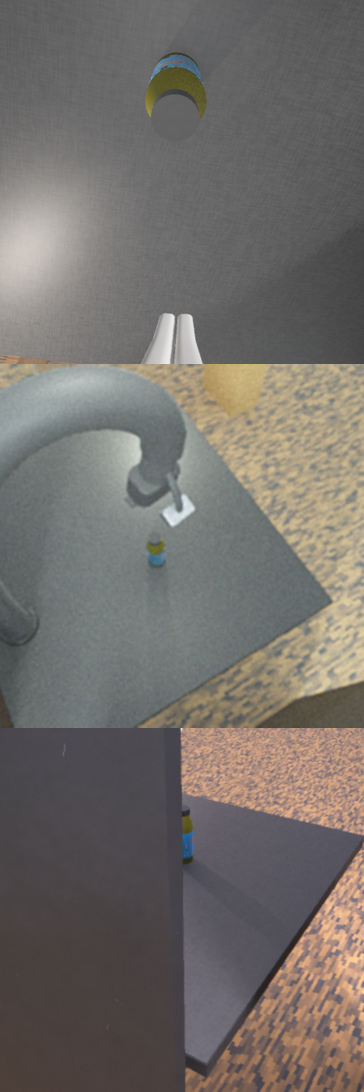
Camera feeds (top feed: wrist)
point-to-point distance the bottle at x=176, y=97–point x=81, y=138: 0.18 m
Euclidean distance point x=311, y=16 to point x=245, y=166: 0.15 m
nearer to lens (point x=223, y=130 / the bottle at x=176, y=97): The bottle at x=176, y=97
